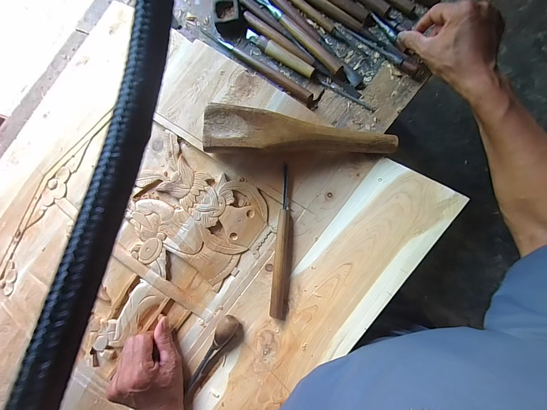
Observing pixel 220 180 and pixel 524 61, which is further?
pixel 524 61

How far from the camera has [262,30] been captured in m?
0.446

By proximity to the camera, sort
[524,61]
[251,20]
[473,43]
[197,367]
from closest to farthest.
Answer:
[473,43] < [197,367] < [251,20] < [524,61]

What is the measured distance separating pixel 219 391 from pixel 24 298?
1.139 feet

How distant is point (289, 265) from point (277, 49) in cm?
36.5

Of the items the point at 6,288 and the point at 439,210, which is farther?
the point at 6,288

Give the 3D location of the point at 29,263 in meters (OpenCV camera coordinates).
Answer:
(-0.397, 0.095, 0.418)

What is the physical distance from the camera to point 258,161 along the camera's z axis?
15.33 inches

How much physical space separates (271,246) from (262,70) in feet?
1.007

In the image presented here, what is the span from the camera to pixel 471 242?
0.817m

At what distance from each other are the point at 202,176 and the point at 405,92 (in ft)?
1.173

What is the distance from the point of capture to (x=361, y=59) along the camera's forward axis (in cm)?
43.3

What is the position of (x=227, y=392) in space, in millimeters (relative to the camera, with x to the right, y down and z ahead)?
(-71, 287, 393)

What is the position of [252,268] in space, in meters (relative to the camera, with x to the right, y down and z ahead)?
(-0.034, 0.101, 0.408)

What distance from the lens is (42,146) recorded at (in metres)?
0.453

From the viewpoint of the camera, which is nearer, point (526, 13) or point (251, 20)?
point (251, 20)

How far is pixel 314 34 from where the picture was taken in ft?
1.432

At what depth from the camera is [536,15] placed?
2.697 ft

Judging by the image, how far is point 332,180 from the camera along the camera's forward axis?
39.9cm

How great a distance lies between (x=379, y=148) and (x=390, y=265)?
0.168 m

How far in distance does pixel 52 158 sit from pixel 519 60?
4.227 ft

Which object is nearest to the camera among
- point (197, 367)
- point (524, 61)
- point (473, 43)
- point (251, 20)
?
point (473, 43)

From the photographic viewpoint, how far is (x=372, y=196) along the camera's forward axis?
38.4 centimetres
